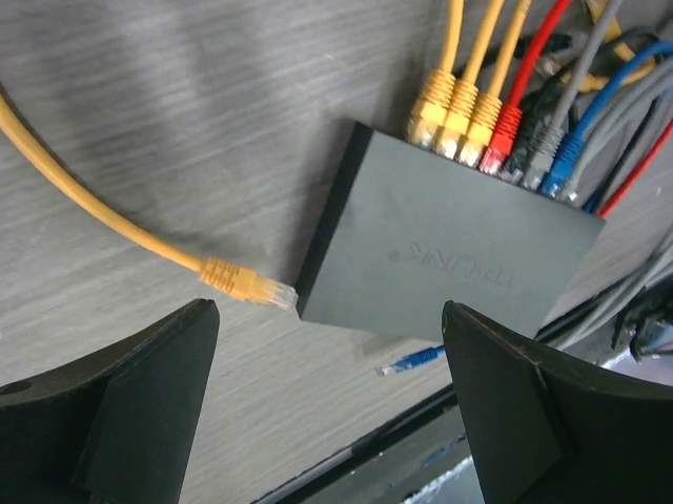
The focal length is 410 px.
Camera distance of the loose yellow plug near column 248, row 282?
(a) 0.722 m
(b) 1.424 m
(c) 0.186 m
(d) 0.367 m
(c)
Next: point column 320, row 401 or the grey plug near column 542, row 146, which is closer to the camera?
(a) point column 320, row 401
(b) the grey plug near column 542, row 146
(b)
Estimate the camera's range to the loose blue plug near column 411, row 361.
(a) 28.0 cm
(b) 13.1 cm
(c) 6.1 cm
(a)
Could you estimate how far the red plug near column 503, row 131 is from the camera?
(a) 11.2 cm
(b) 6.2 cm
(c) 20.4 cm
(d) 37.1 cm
(c)
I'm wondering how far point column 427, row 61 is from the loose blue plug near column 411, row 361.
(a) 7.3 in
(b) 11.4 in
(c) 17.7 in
(a)
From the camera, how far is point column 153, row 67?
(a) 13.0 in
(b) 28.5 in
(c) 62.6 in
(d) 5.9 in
(d)
